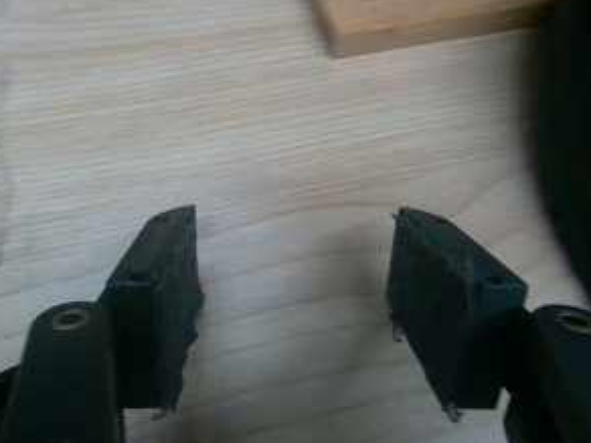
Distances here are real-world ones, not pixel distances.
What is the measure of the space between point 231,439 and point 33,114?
11.2cm

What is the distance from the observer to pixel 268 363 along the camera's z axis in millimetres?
102

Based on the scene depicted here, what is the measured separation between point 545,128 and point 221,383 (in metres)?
0.121

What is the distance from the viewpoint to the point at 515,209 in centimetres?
13.0

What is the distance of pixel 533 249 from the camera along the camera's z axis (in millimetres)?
124

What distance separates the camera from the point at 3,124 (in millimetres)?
127

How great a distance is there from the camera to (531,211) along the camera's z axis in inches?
5.12

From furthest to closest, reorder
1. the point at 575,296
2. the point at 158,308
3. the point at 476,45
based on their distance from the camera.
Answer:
1. the point at 476,45
2. the point at 575,296
3. the point at 158,308

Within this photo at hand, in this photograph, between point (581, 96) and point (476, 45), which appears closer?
point (581, 96)

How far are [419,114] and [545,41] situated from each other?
0.200 ft

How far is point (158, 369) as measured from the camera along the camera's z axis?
0.067 metres

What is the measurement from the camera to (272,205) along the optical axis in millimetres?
123

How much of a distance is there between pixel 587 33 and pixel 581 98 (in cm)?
2.0

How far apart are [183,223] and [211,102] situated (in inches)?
2.59

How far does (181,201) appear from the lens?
121 millimetres

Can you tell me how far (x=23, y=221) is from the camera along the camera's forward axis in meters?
0.113

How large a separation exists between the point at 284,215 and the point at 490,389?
0.066 m

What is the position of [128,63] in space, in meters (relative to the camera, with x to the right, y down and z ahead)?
(-0.056, -0.053, 0.143)

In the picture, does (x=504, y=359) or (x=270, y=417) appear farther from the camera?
(x=270, y=417)

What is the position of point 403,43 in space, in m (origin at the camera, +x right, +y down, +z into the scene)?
(0.037, -0.061, 0.156)

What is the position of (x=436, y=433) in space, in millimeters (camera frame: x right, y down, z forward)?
(31, 47, 99)

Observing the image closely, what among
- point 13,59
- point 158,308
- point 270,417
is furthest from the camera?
point 13,59
